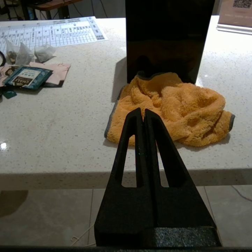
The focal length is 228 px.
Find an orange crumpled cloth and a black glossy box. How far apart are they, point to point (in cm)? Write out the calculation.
Orange crumpled cloth: pixel (175, 106), depth ≈ 35.2 cm
Black glossy box: pixel (168, 39), depth ≈ 38.0 cm
Gap in the image plane ≈ 11.6 cm
Depth gap = 38.0 - 35.2 = 2.8 cm
Distance = √(gap in the image plane² + depth gap²) = √(11.6² + 2.8²) = 11.9 cm
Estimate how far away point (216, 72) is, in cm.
47.4
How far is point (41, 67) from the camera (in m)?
0.485
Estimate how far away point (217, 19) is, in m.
0.719
